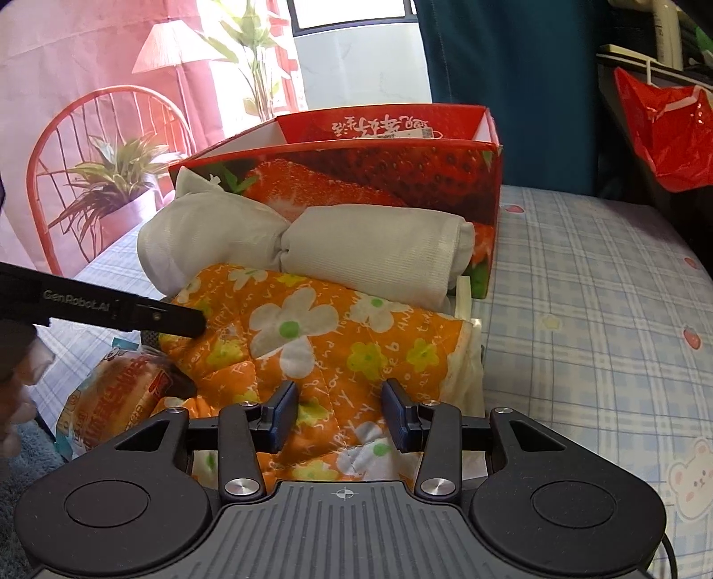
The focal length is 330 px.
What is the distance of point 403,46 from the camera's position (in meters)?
1.474

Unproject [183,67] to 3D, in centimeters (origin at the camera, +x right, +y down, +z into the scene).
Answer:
(-36.2, -56.6, 55.0)

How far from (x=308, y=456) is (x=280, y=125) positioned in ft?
1.534

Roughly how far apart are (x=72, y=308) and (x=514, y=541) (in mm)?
179

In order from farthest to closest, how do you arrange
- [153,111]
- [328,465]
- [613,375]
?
[153,111] > [613,375] > [328,465]

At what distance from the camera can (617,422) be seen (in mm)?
152

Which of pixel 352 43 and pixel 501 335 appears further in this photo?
pixel 352 43

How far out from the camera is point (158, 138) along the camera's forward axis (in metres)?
0.571

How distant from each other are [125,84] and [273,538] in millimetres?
765

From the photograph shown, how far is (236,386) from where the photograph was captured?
17.5 cm

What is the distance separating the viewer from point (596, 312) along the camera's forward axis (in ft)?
0.735

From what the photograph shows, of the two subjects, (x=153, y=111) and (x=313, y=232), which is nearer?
(x=313, y=232)

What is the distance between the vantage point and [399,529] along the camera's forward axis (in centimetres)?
4.6

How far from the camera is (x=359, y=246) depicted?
20.1 cm

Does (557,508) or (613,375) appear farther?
(613,375)

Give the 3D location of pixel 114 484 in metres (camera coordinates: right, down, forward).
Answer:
(-0.045, 0.035, 0.048)

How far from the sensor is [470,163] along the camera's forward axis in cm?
19.1

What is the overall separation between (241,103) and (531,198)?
75.7 cm

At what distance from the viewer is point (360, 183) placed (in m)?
0.232

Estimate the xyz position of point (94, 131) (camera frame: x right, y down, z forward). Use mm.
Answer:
(-465, -342, 431)

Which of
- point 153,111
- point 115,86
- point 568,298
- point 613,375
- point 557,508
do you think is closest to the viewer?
point 557,508

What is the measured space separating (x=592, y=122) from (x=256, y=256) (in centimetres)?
51.0

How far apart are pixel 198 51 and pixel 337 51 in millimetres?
1381
